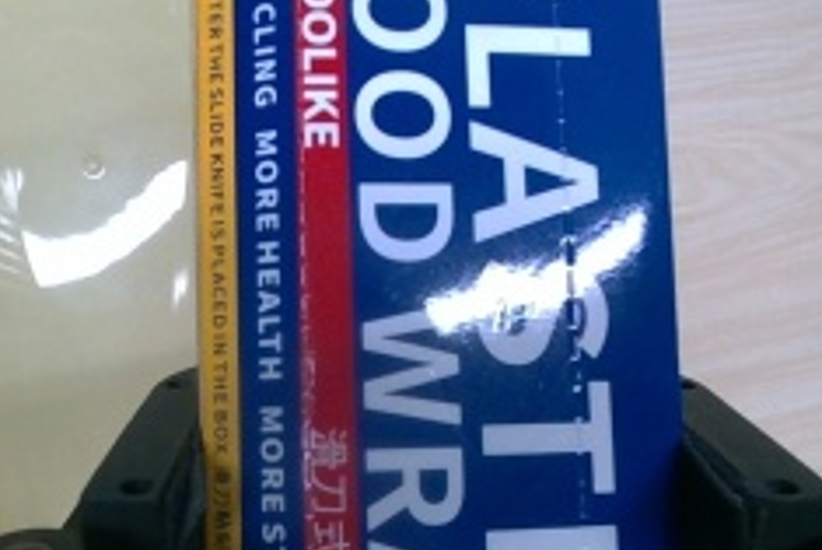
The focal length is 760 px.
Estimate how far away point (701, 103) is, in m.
0.398
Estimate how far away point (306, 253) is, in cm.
8.3
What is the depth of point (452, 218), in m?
0.084
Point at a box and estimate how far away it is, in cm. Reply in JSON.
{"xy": [435, 292], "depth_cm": 8.3}
